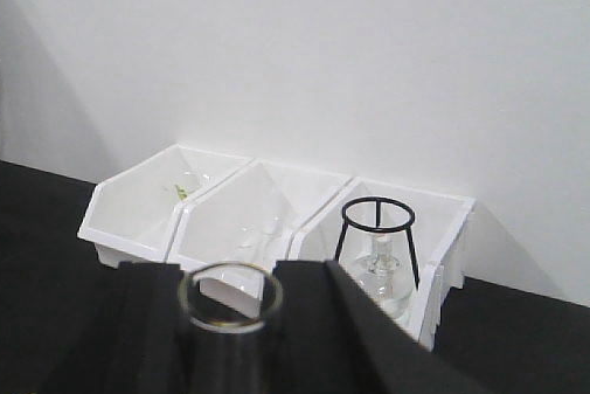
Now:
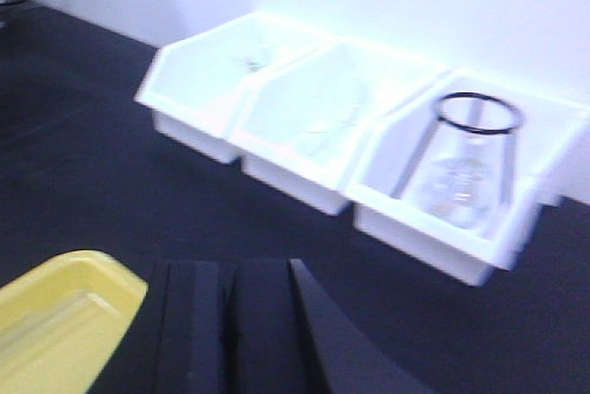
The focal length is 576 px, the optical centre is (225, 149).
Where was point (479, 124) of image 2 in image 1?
[383, 224]
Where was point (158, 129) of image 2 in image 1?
[100, 261]
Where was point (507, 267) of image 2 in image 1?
[430, 348]
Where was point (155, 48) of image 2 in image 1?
[89, 185]
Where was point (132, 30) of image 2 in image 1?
[64, 170]
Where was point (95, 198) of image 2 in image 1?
[43, 338]
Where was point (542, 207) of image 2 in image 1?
[451, 290]
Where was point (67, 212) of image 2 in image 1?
[16, 357]
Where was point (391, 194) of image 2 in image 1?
hidden
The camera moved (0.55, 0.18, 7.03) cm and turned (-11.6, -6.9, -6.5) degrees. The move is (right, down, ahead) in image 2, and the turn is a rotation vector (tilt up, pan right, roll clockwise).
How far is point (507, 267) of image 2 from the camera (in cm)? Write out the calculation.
Same point in image 1: (430, 348)
Lens distortion: small
With the camera's turn undone = (430, 348) rotated by (11.6, 6.9, 6.5) degrees = (481, 256)
Shift in x = 481 - 507 = -26 px
Pixels from centre = 481 - 225 = 256 px
Depth = (focal length * move right - pixels from centre * move ahead) / shift = (576 * 0.55 - 256 * 7.03) / (-26) = (316.8 - 1799.68) / (-26) = -1482.88 / (-26) = 57.0 cm
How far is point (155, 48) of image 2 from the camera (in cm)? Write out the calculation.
Same point in image 1: (89, 185)
Lens distortion: small
With the camera's turn undone = (89, 185) rotated by (11.6, 6.9, 6.5) degrees = (163, 57)
Shift in y = 57 - 48 = 9 px, too small to triangulate
Depth ~ 103.6 cm
